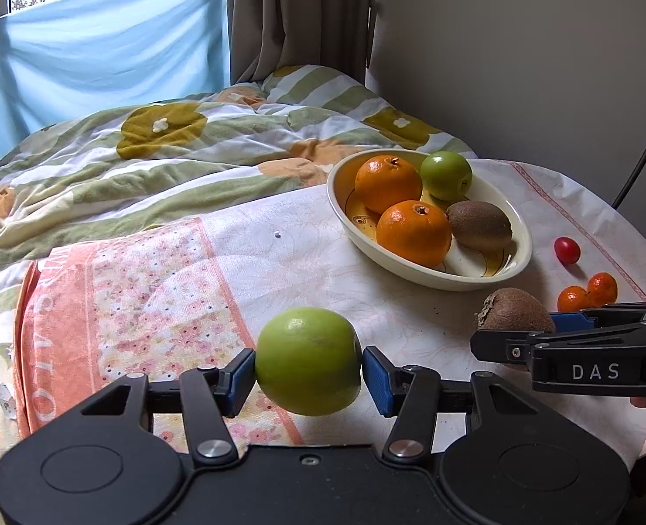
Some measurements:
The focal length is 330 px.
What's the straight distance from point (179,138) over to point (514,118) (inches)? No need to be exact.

Approximately 39 in.

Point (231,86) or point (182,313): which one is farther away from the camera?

Point (231,86).

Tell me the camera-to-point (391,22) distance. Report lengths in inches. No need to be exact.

Approximately 43 in.

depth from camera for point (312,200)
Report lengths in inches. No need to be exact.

Approximately 13 in.

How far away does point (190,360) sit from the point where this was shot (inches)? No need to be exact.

Approximately 8 in.

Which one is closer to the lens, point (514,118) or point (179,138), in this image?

Point (179,138).

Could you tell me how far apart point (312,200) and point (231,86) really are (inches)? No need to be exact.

Approximately 41 in.

